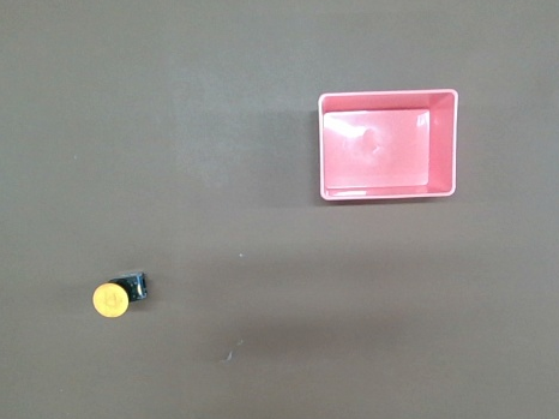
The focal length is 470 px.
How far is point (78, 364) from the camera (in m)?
0.601
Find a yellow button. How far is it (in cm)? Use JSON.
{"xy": [109, 299], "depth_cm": 50.6}
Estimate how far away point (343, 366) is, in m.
0.602
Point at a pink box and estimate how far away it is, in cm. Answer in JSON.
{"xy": [386, 142], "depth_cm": 54.9}
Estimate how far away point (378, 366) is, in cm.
60.2
